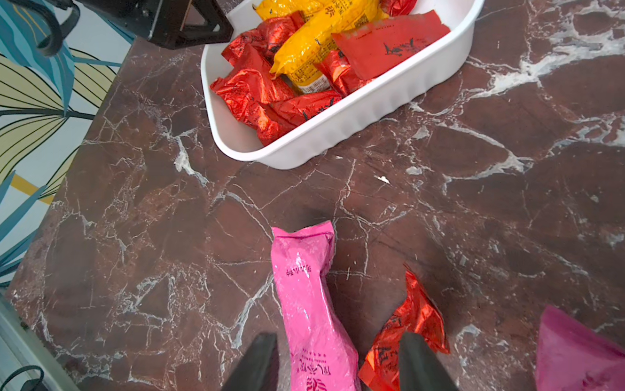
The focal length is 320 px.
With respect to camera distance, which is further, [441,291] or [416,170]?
[416,170]

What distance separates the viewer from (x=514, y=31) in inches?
9.68

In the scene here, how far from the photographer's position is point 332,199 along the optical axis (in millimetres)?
289

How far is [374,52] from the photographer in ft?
0.776

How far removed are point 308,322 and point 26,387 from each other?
1.210 feet

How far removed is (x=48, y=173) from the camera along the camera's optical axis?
542 mm

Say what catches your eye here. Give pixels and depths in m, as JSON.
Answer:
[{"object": "long pink tea bag", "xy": [311, 320], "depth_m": 0.240}]

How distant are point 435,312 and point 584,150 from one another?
0.151 meters

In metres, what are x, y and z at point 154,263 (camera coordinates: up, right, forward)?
(-0.068, -0.173, 0.371)

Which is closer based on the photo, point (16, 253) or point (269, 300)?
point (269, 300)

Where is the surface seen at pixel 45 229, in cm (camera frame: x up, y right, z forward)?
(-4.3, -37.7, 48.5)

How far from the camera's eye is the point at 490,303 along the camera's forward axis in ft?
0.709

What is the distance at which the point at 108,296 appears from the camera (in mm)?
392

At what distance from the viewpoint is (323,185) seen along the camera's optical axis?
0.297m

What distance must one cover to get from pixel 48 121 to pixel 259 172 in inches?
16.15

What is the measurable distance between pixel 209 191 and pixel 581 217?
333 mm

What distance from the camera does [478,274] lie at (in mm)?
223

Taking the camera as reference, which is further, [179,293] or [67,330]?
[67,330]
